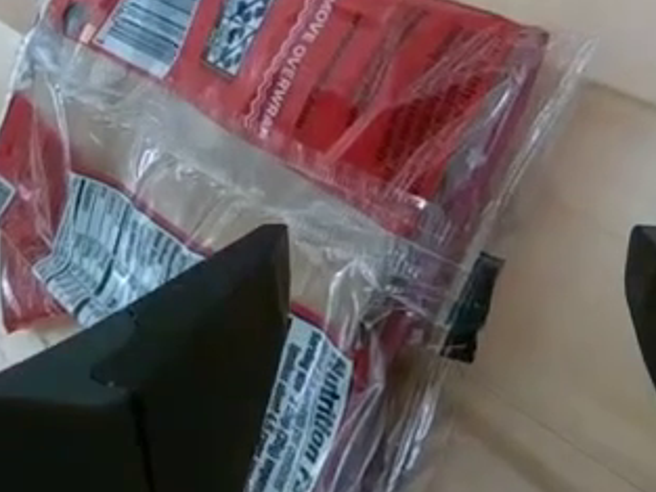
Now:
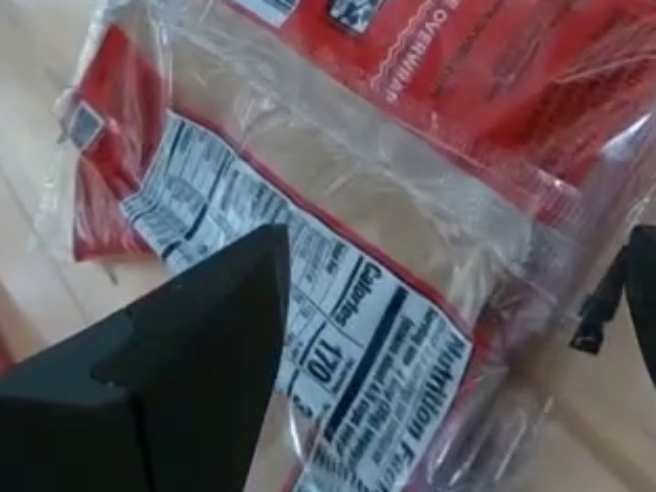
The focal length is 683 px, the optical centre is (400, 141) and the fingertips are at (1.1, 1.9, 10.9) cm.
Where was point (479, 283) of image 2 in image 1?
[353, 302]
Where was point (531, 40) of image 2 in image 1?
[380, 65]
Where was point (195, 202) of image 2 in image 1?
[103, 257]
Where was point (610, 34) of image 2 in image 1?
[449, 51]
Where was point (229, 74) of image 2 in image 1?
[121, 129]
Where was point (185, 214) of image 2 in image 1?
[95, 270]
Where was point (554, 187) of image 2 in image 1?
[409, 202]
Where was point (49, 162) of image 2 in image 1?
out of view
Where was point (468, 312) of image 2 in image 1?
[345, 332]
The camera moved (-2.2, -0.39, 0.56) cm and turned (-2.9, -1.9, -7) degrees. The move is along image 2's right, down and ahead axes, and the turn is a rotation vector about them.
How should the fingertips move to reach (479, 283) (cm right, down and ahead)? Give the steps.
Match in image 1: (353, 302)
Lens distortion: small
Corrected for the turn = (353, 302) rotated by (2.9, 1.9, 7) degrees = (359, 260)
Disparity in x = 359 - 479 = -120 px
Pixels from centre = 359 - 400 = -41 px
Depth = (focal length * move right - pixels from centre * move ahead) / disparity = (683 * (-2.2) - (-41) * 0.56) / (-120) = (-1502.6 - (-22.96)) / (-120) = -1479.64 / (-120) = 12.3 cm
Right of the camera = (x - centre x) * depth / focal length = (479 - 400) * 12.3 / 683 = 1.4 cm
Down from the camera = (y - centre y) * depth / focal length = (283 - 141) * 12.3 / 683 = 2.6 cm
Offset = (right, down, depth) - fingertips = (1.4, 2.6, 12.3) - (1.1, 1.9, 10.9) = (0.3, 0.7, 1.4) cm
If I closed now, would that point be between the fingertips? maybe
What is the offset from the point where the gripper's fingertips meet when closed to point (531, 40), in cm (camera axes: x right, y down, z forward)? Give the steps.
Match in image 1: (380, 65)
Lens distortion: small
Corrected for the turn = (380, 65) rotated by (2.9, 1.9, 7) degrees = (414, 29)
Disparity in x = 414 - 531 = -117 px
Pixels from centre = 414 - 400 = 14 px
Depth = (focal length * move right - pixels from centre * move ahead) / disparity = (683 * (-2.2) - 14 * 0.56) / (-117) = (-1502.6 - 7.84) / (-117) = -1510.44 / (-117) = 12.9 cm
Right of the camera = (x - centre x) * depth / focal length = (531 - 400) * 12.9 / 683 = 2.5 cm
Down from the camera = (y - centre y) * depth / focal length = (40 - 141) * 12.9 / 683 = -1.9 cm
Offset = (right, down, depth) - fingertips = (2.5, -1.9, 12.9) - (1.1, 1.9, 10.9) = (1.4, -3.8, 2.0) cm
If I closed now, would that point be between the fingertips? no
